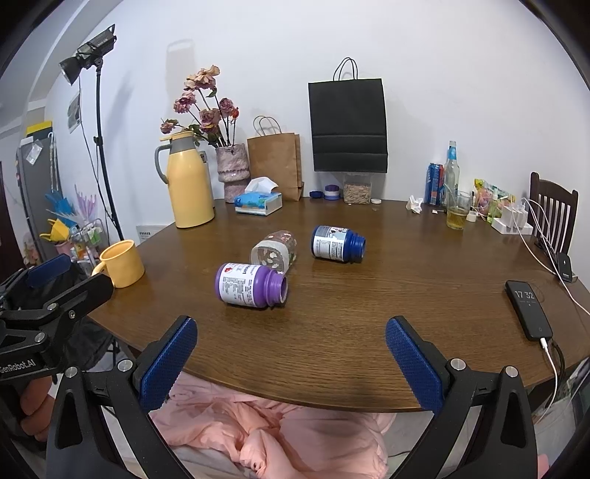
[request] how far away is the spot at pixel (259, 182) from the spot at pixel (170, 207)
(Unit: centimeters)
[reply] 69.1 cm
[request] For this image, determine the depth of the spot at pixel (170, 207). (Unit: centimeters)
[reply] 113.8 cm
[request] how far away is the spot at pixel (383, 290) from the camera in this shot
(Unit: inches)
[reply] 13.9 in
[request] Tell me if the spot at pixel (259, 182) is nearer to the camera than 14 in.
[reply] no
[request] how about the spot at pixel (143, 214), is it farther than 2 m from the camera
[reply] no
